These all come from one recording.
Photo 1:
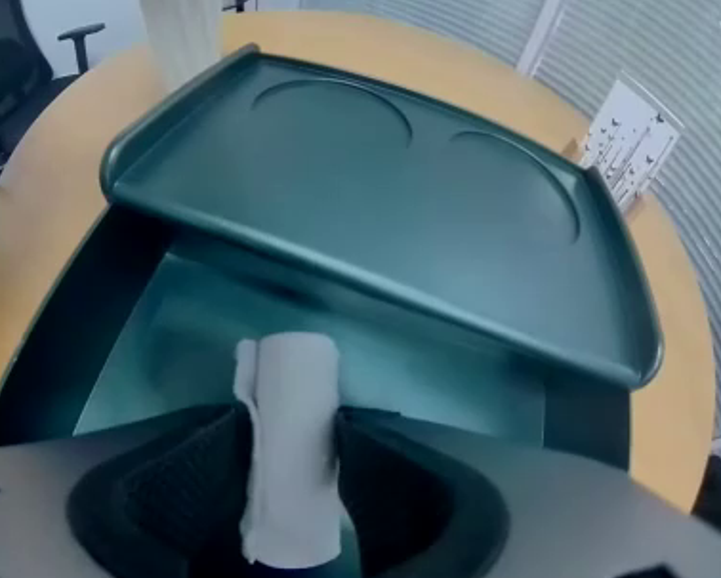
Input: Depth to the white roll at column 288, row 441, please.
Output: The camera is separated from the white roll at column 288, row 441 by 9.9 centimetres.
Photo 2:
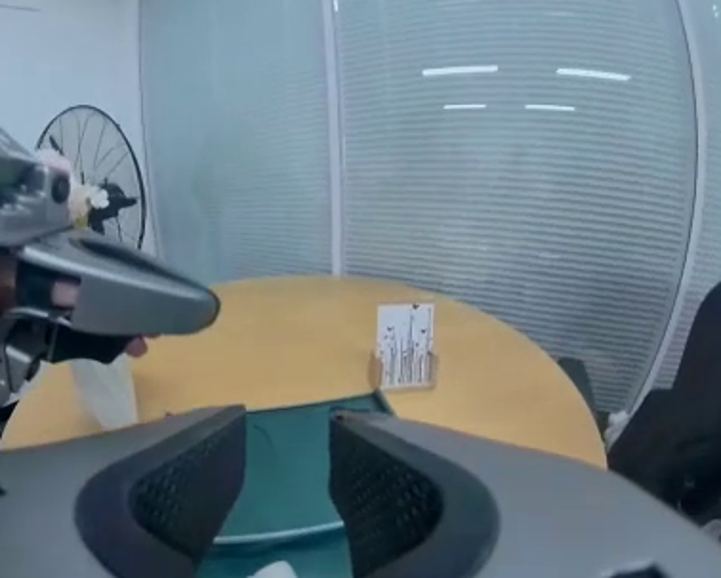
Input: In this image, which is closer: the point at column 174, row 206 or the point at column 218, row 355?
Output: Comparing the point at column 174, row 206 with the point at column 218, row 355, the nearer to the camera is the point at column 218, row 355.
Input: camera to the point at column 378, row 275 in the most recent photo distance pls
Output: The range from the camera to the point at column 378, row 275 in the most recent photo is 100.0 centimetres.
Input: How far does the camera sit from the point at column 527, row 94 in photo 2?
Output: The camera's distance to the point at column 527, row 94 in photo 2 comes out to 68.5 centimetres.
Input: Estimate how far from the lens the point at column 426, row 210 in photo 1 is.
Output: Looking through the camera, the point at column 426, row 210 in photo 1 is about 11.7 centimetres away.
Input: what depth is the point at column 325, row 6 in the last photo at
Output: From the lens, the point at column 325, row 6 in the last photo is about 72.7 centimetres away.
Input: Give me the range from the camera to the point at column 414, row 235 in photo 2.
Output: The image puts the point at column 414, row 235 in photo 2 at a depth of 91.9 centimetres.
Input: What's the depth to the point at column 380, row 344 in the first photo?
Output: Measured from the camera, the point at column 380, row 344 in the first photo is 14.9 centimetres away.
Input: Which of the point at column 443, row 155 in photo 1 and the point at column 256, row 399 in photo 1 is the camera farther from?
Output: Between the point at column 443, row 155 in photo 1 and the point at column 256, row 399 in photo 1, the more distant from the lens is the point at column 443, row 155 in photo 1.
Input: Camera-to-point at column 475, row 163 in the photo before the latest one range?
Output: The point at column 475, row 163 in the photo before the latest one sits 14.4 centimetres from the camera.
